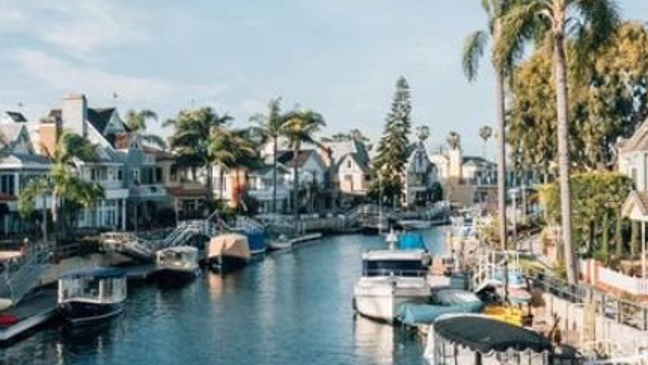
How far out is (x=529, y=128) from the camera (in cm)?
7869

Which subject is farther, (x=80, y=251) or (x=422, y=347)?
(x=80, y=251)

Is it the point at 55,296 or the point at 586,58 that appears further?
the point at 55,296

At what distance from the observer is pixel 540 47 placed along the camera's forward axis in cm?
4539

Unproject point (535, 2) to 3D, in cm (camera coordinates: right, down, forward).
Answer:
(938, -797, 4275)

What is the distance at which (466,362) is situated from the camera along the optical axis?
3180cm

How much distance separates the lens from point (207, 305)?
57308mm

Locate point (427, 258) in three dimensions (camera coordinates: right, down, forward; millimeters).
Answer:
(6196, 4548, 58677)

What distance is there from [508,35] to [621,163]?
2410cm

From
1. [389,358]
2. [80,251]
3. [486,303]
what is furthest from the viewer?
[80,251]

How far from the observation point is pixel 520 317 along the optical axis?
132ft

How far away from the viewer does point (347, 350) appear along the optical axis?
4220 cm

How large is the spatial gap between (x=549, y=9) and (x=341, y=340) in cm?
1757

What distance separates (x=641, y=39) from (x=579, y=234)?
21859 millimetres

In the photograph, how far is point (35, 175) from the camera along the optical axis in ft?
250

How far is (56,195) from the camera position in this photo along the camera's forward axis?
68.7 meters

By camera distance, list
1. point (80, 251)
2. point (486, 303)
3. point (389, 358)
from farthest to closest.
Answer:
1. point (80, 251)
2. point (486, 303)
3. point (389, 358)

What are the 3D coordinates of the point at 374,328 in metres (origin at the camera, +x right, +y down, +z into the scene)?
(2.49, 7.13, 48.26)

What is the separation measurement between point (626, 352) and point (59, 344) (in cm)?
2488

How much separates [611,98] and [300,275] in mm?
26766

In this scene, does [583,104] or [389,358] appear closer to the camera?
[389,358]

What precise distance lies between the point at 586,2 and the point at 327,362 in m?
19.0

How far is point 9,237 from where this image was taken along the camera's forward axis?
73216mm
